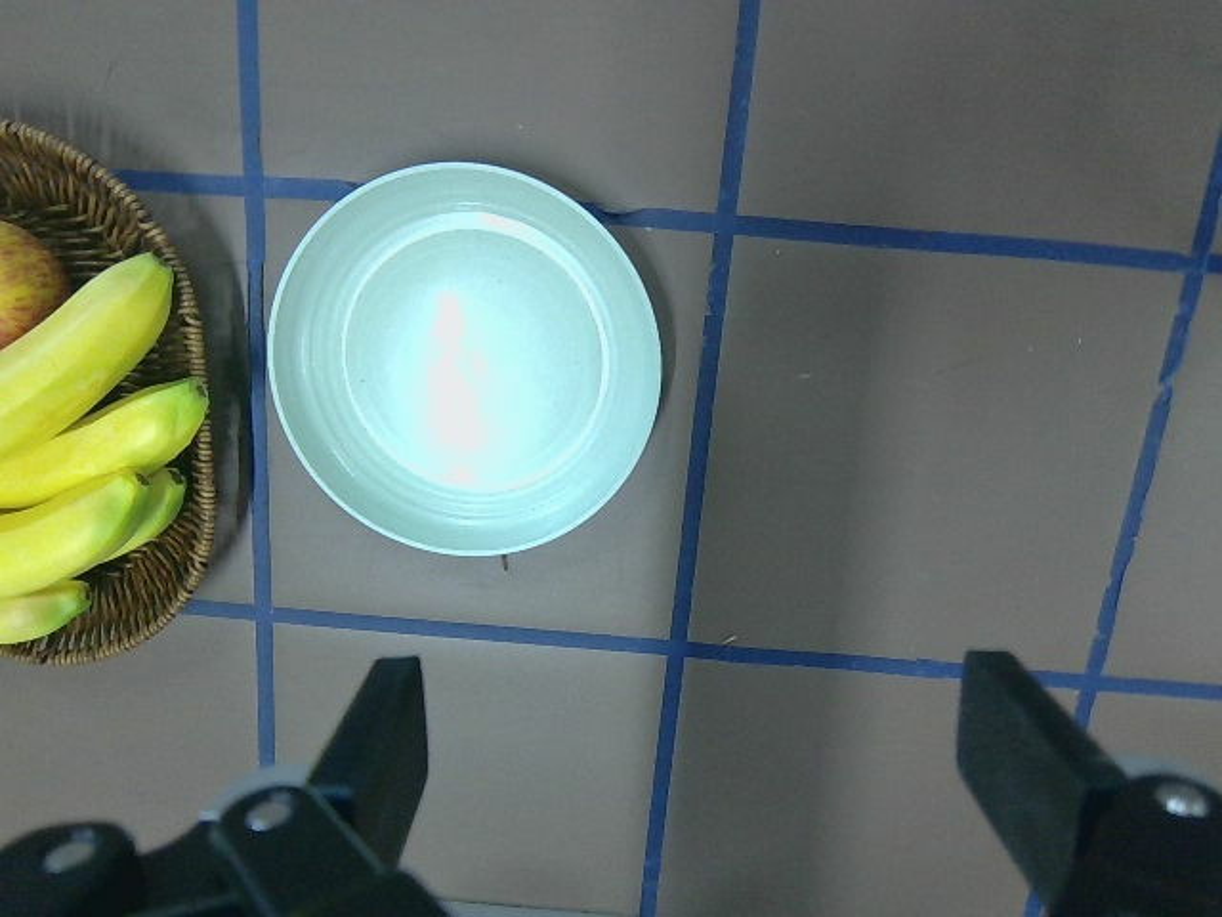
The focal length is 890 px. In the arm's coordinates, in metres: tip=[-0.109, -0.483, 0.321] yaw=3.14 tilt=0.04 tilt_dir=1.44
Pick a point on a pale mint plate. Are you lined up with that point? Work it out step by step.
Pale mint plate: pixel (464, 354)
Going straight down, the gripper lands at: (664, 379)
Error right in the picture ~ -0.103 m
Error up in the picture ~ 0.016 m
Picture right, in the arm's axes = (cos(yaw), sin(yaw)) = (cos(3.14), sin(3.14)) = (-1.000, 0.002)
Picture up, in the arm's axes = (-sin(yaw), cos(yaw)) = (-0.002, -1.000)
Move = error right * picture right + error up * picture up = -0.103 * (-1.000, 0.002) + 0.016 * (-0.002, -1.000) = (0.103, -0.016) m
Target = tip + move = (-0.109, -0.483) + (0.103, -0.016) = (-0.006, -0.499) m
Distance to move = sqrt(0.103**2 + (-0.016)**2) = 0.104 m
Lined up (within 0.02 m)? 0.104 >= 0.02, so no
